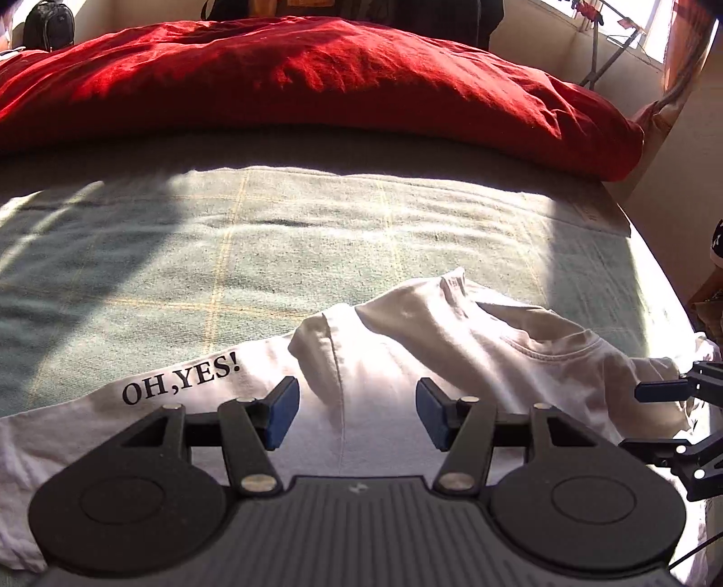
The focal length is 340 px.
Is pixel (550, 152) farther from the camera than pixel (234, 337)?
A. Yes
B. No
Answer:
A
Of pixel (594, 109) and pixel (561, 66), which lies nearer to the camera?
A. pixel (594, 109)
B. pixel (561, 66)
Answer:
A
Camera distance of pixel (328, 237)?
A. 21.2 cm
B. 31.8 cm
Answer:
B
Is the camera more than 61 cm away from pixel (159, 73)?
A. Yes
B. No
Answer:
B
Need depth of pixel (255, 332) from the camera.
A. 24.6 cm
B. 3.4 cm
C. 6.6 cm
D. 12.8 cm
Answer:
A
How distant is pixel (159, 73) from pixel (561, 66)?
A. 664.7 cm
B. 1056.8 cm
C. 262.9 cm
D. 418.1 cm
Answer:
C
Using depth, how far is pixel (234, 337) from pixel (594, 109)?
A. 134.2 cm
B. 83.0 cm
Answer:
B
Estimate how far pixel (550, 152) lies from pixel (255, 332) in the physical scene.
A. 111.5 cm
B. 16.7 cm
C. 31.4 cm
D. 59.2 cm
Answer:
D
